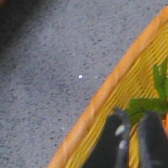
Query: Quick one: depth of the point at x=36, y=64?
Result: 0.500 m or so.
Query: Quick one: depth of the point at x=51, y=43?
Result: 0.520 m or so.
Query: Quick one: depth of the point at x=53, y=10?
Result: 0.551 m or so.
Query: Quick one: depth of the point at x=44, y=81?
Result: 0.486 m or so.
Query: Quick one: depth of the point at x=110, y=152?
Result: 0.092 m or so.
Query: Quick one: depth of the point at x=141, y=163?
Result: 0.089 m or so.
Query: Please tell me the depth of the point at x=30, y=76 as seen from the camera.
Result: The depth is 0.491 m.
